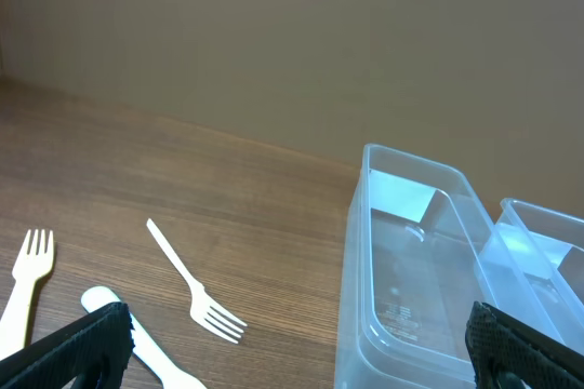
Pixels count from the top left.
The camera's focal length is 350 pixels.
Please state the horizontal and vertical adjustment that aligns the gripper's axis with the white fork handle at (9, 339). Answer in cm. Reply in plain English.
Move 19 cm to the left and 12 cm down.
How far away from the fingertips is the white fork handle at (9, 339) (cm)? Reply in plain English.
24 cm, roughly.
